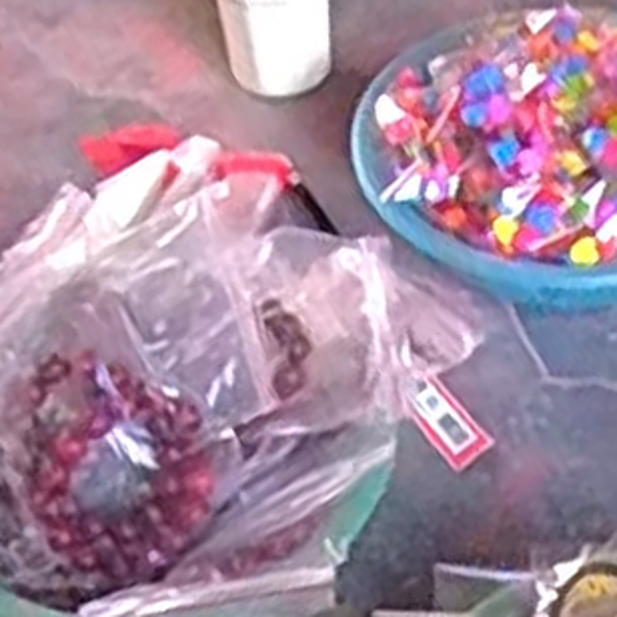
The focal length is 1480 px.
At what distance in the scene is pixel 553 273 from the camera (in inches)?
31.68

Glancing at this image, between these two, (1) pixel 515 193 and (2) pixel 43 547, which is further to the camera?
(1) pixel 515 193

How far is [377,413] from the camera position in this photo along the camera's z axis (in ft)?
2.23

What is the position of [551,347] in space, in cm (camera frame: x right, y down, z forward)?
(13.9, 2.2, 84.6)

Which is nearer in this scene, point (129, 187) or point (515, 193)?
point (515, 193)

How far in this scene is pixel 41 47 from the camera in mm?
1087

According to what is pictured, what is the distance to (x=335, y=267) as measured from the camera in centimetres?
77.7

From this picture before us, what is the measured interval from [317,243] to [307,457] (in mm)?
128

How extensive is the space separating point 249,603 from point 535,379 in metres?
0.26

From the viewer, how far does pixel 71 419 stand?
70.1cm

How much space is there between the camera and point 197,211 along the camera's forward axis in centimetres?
71.4

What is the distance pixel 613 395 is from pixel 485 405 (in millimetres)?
72

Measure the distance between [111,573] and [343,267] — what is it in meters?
0.20

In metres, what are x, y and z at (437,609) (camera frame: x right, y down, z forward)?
(0.054, 0.126, 0.634)

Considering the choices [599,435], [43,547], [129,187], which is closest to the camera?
[43,547]

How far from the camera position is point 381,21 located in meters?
1.07

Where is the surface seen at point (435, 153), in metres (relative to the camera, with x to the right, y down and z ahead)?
(0.072, -0.088, 0.835)

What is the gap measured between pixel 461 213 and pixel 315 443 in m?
0.19

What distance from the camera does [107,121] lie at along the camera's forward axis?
1029mm

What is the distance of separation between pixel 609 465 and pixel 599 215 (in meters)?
0.13

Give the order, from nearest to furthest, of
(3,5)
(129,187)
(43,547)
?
(43,547)
(129,187)
(3,5)

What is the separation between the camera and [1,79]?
3.540 ft
